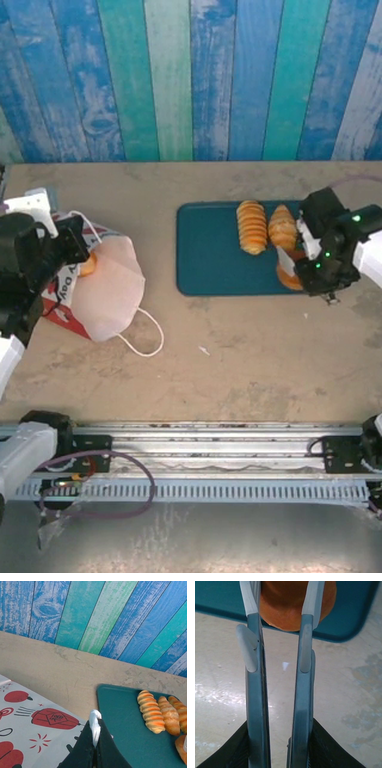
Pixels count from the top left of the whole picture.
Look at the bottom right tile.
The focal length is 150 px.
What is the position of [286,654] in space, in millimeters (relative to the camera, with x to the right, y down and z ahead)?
(-3, -29, 224)

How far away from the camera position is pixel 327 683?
9.55 inches

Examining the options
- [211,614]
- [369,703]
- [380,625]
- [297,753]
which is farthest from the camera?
[369,703]

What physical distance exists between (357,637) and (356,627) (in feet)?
0.057

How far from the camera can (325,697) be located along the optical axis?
9.79 inches

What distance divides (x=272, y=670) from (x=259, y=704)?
15.7cm

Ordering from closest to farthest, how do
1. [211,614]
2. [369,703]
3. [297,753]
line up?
1. [297,753]
2. [211,614]
3. [369,703]

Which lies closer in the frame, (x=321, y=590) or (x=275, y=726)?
(x=321, y=590)

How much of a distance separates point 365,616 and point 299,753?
20.2cm

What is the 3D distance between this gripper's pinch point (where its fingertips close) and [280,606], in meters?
0.095

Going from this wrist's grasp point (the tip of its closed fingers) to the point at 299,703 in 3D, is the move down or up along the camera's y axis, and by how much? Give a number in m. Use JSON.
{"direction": "up", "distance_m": 0.018}

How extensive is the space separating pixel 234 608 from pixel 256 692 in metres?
0.166

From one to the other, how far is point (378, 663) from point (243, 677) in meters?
0.207

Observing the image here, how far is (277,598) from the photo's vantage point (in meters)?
0.125

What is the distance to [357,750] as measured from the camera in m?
0.284

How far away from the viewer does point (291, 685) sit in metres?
0.238

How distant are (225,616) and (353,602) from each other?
17.1cm

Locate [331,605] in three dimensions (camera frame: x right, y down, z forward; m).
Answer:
(0.041, -0.066, 0.148)

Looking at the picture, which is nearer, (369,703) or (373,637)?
(373,637)

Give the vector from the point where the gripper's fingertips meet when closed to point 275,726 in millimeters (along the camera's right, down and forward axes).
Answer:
(-17, 54, 159)

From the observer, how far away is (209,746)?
255 mm

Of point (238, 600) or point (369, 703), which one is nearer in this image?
point (238, 600)

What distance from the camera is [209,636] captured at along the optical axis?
0.207 m

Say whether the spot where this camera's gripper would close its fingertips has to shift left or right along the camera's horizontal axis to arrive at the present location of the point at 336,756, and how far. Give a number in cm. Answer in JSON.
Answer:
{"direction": "right", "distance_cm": 2.2}

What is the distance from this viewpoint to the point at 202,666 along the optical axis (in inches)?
8.57

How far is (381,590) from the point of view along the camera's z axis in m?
0.212

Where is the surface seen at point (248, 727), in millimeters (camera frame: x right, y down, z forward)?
(-20, 26, 74)
